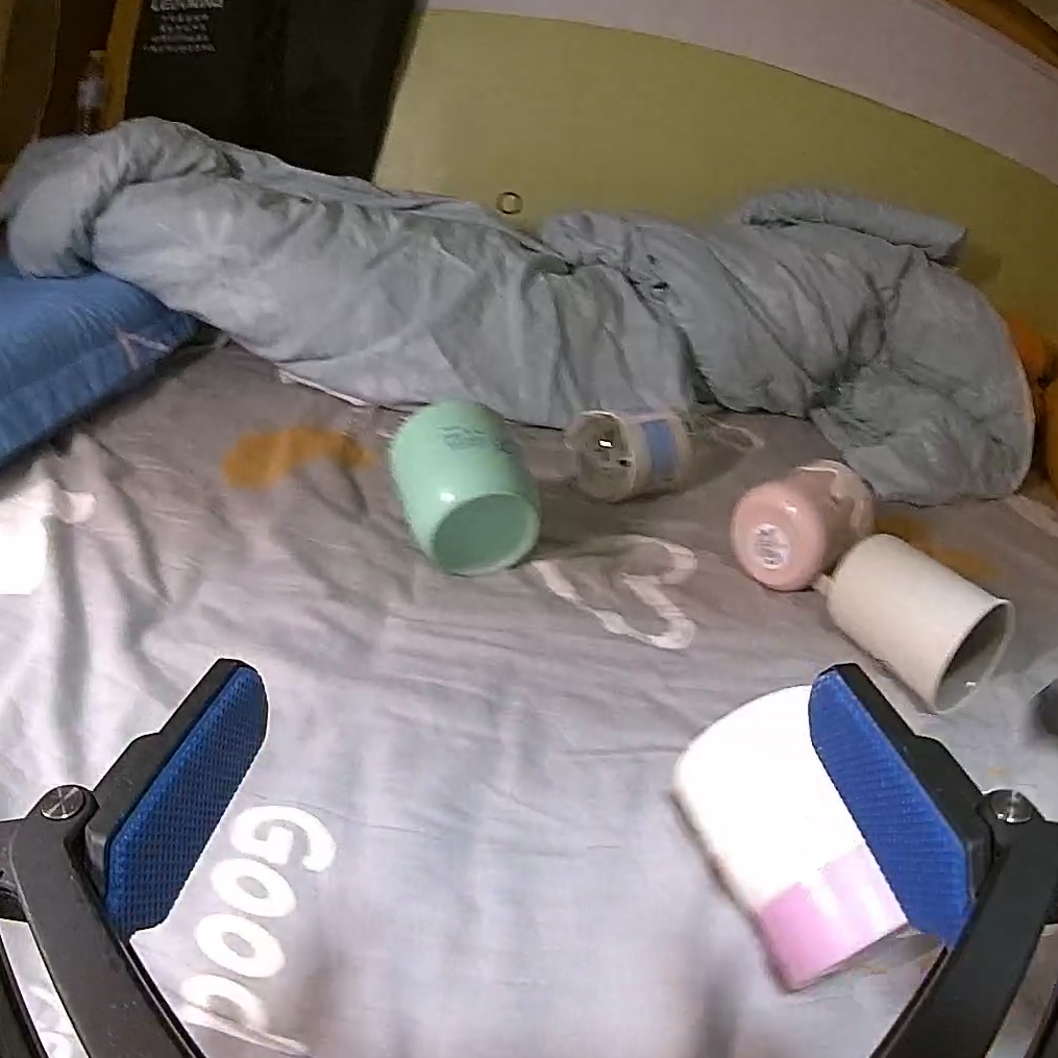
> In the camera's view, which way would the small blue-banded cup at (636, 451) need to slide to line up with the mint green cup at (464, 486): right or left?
left
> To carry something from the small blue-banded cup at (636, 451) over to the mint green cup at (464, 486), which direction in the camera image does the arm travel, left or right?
left
